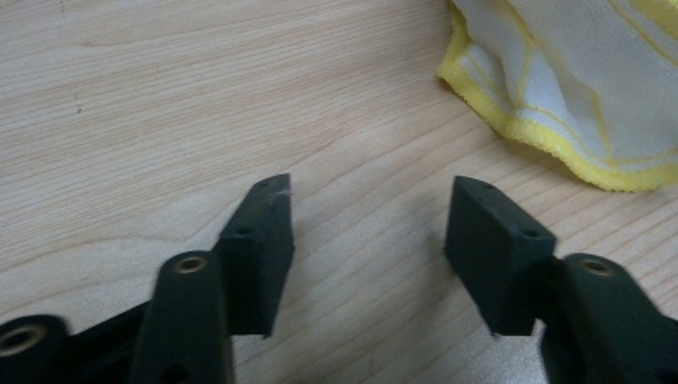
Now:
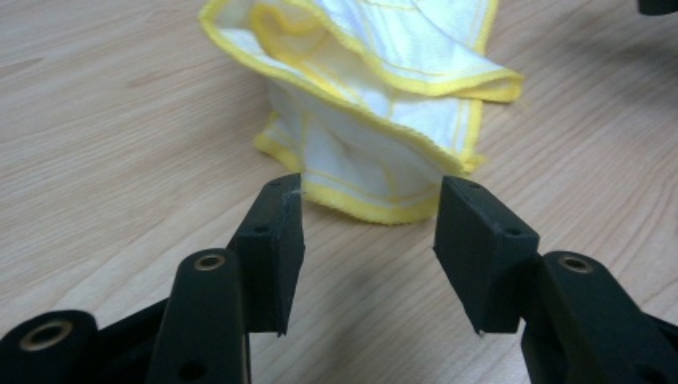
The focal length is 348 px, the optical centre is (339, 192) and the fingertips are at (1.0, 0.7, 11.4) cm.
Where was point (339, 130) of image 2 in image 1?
[577, 61]
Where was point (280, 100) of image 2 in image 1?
[487, 21]
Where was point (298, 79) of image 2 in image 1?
out of view
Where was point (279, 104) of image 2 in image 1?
[482, 28]
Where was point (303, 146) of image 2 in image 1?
[523, 77]
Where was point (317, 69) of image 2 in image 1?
out of view
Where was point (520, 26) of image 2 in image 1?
out of view
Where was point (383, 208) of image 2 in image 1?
[601, 168]
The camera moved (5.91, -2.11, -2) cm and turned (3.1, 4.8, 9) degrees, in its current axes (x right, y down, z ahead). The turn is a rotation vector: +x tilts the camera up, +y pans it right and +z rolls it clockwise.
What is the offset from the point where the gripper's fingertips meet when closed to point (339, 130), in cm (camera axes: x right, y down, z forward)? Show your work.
In image 1: (577, 61)
Lens distortion: small
With the camera's turn undone = (577, 61) rotated by (-3.1, -4.8, -9) degrees = (512, 57)
Parallax in x = 512 - 339 = 173 px
Pixels from centre = 512 - 339 = 173 px
Depth = (focal length * move right - pixels from centre * move ahead) / parallax = (348 * 5.91 - 173 * (-2)) / 173 = (2056.68 - (-346)) / 173 = 2402.68 / 173 = 13.9 cm
Right of the camera = (x - centre x) * depth / focal length = (339 - 339) * 13.9 / 348 = 0.0 cm
Down from the camera = (y - centre y) * depth / focal length = (130 - 192) * 13.9 / 348 = -2.5 cm
From the fingertips = (right, down, depth) - fingertips = (0.0, -2.5, 13.9) - (1.0, 0.7, 11.4) = (-1.0, -3.2, 2.5) cm
Between the fingers? no
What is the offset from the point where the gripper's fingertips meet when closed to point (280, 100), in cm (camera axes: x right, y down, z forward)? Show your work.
In image 1: (487, 21)
Lens distortion: small
With the camera's turn undone = (487, 21) rotated by (-3.1, -4.8, -9) degrees = (425, 31)
Parallax in x = 425 - 280 = 145 px
Pixels from centre = 425 - 339 = 86 px
Depth = (focal length * move right - pixels from centre * move ahead) / parallax = (348 * 5.91 - 86 * (-2)) / 145 = (2056.68 - (-172)) / 145 = 2228.68 / 145 = 15.4 cm
Right of the camera = (x - centre x) * depth / focal length = (280 - 339) * 15.4 / 348 = -2.6 cm
Down from the camera = (y - centre y) * depth / focal length = (100 - 192) * 15.4 / 348 = -4.1 cm
From the fingertips = (right, down, depth) - fingertips = (-2.6, -4.1, 15.4) - (1.0, 0.7, 11.4) = (-3.6, -4.8, 4.0) cm
Between the fingers? no
